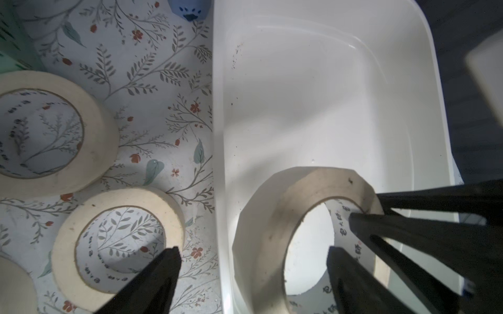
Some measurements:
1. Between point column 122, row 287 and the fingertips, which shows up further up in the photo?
the fingertips
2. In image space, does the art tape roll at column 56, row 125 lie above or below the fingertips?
above
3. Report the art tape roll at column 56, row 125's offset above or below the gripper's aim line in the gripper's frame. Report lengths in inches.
up 1.1 inches
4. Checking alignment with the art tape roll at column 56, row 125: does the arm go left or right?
left
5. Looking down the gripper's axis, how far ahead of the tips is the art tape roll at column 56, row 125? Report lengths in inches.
5.1 inches
